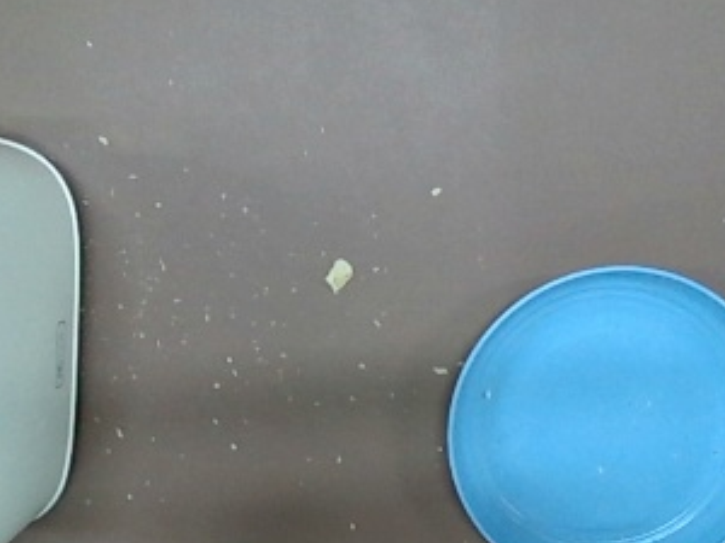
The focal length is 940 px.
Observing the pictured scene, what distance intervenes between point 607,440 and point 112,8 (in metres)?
0.39

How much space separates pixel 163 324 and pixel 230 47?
0.17 metres

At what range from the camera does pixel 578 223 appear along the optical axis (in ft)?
1.83

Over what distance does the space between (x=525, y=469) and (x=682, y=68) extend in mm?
253

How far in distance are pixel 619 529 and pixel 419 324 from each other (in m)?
0.18

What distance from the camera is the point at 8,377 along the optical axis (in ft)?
1.47

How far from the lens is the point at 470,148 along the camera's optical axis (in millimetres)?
554

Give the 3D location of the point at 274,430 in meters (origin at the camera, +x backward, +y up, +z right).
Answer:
(-0.569, -0.098, -0.054)

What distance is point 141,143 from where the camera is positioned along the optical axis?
1.818ft

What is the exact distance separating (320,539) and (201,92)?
279mm

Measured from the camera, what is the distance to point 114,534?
57.5 cm

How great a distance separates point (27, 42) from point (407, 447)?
32.6 cm

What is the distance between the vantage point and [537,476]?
56.3 centimetres

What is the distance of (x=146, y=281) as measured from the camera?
561 millimetres

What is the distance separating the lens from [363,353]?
56.4cm

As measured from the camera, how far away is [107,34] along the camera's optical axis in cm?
54.9

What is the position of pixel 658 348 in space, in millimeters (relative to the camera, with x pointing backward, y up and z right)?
(-556, -47, 177)

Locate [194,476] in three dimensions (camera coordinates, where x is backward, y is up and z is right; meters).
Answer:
(-0.571, -0.127, -0.104)
